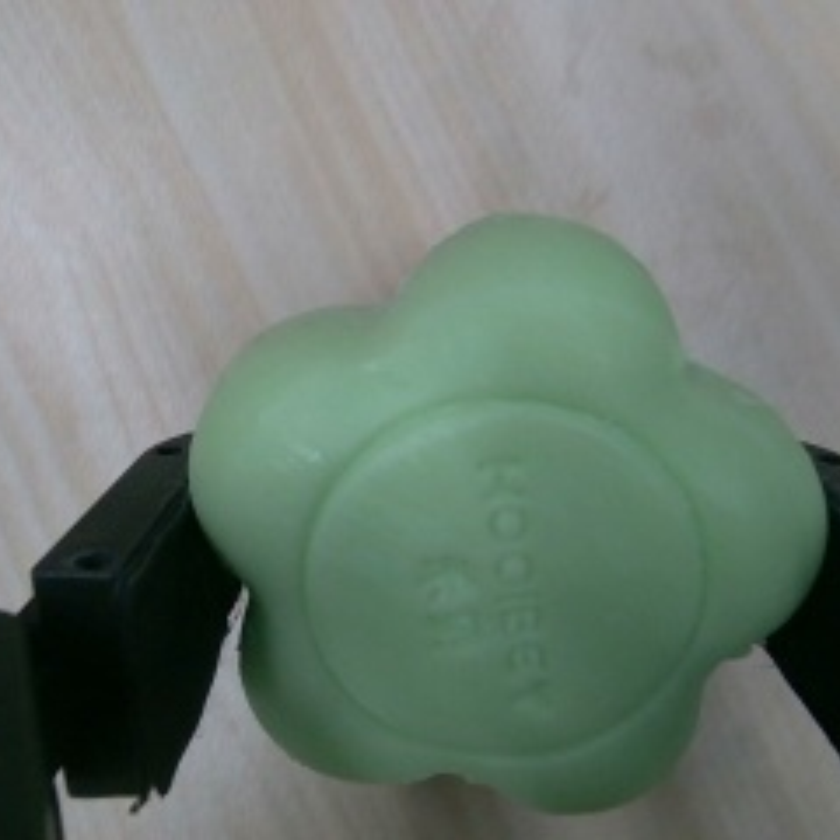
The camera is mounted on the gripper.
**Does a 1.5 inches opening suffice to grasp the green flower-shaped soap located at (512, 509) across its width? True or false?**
False

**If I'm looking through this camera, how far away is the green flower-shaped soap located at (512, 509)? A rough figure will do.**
~7 centimeters

